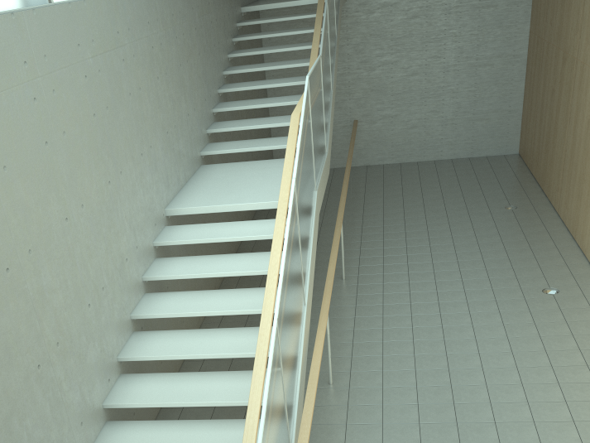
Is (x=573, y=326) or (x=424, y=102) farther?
(x=424, y=102)

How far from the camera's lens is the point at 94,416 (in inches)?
203

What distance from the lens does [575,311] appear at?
7920 mm

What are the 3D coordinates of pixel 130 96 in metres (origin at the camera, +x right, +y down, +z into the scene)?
(-1.47, -1.06, 6.77)

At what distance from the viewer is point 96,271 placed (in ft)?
18.2

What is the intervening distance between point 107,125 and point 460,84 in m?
9.49

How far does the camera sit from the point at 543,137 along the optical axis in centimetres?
1235

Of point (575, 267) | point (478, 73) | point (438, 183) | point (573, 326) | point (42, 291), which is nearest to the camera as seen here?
point (42, 291)

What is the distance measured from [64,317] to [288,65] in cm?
654

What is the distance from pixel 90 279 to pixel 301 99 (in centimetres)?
322

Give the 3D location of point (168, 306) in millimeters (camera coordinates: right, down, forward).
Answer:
(-1116, 729, 6242)

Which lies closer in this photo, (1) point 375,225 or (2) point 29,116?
(2) point 29,116

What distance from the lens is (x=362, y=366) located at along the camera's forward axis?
7.15 metres

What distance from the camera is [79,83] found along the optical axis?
18.6 feet

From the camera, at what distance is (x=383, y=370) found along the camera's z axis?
7.03 m

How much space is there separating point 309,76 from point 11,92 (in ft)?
10.5

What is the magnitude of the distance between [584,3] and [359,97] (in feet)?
16.3

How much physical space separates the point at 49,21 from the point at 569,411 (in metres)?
5.07

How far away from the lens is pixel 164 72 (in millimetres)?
7896

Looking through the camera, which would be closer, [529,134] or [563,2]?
[563,2]

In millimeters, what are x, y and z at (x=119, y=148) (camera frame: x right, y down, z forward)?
(-1493, -589, 6351)

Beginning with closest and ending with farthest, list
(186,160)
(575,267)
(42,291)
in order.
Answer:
(42,291), (186,160), (575,267)

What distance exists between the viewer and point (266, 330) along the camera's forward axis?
185 inches
